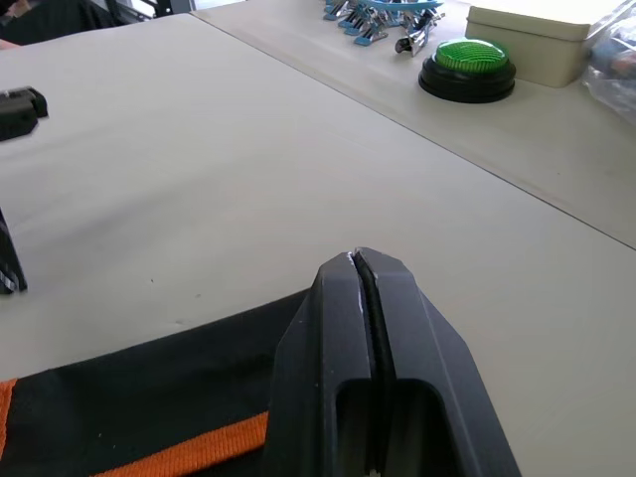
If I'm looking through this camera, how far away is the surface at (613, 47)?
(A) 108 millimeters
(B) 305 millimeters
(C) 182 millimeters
(B) 305 millimeters
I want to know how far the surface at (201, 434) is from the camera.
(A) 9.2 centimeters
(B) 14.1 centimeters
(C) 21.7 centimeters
(B) 14.1 centimeters
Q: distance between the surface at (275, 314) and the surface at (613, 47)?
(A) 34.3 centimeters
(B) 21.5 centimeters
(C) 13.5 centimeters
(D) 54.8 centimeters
(A) 34.3 centimeters
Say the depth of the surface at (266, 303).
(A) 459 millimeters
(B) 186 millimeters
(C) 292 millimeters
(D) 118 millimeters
(B) 186 millimeters
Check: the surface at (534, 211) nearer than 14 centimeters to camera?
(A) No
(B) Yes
(A) No
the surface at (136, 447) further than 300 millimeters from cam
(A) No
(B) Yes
(A) No
